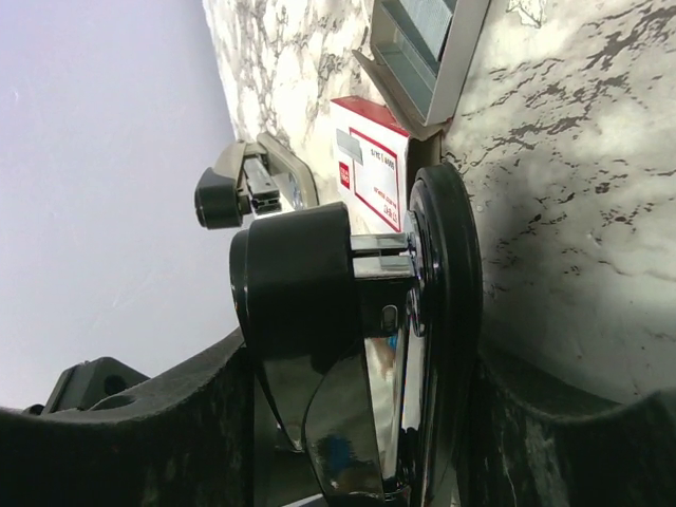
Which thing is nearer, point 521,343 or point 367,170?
point 521,343

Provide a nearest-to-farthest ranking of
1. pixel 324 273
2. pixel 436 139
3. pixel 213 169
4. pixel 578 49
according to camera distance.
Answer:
pixel 578 49
pixel 324 273
pixel 436 139
pixel 213 169

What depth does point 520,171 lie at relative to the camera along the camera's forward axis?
99 millimetres

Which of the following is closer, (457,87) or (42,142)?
(457,87)

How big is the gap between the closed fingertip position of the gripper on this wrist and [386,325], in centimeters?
4.3

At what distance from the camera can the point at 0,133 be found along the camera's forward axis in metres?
0.637

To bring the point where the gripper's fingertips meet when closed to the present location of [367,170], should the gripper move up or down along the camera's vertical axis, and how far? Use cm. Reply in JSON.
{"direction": "up", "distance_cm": 4.9}

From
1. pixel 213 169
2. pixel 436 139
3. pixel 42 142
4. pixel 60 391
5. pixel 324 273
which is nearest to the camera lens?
pixel 324 273

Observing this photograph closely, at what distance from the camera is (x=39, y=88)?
0.645 metres

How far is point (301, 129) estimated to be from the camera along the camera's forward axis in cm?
28.2

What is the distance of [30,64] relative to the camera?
0.643m

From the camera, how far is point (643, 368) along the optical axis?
0.257ft

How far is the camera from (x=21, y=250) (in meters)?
0.647

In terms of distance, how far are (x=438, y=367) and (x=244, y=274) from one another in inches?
1.80

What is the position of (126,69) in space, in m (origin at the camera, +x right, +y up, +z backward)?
(-0.294, 0.257, -0.669)

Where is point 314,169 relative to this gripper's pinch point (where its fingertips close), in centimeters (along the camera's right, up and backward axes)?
(-2.3, 6.9, -12.6)

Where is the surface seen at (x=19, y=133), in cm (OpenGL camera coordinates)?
(-41.6, 15.8, -64.2)

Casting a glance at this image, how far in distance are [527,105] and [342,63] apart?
114 millimetres

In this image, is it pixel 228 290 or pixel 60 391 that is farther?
pixel 228 290

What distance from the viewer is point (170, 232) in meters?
0.690

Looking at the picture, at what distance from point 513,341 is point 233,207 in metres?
0.199

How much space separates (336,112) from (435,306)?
116mm

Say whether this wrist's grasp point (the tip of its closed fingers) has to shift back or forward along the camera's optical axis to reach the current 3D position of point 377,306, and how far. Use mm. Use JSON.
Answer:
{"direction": "back", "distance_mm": 45}

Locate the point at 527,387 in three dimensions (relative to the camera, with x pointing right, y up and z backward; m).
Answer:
(0.034, -0.024, -0.080)

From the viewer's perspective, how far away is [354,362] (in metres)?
0.103

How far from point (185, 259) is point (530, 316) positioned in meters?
0.647

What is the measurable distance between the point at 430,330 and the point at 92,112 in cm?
70.4
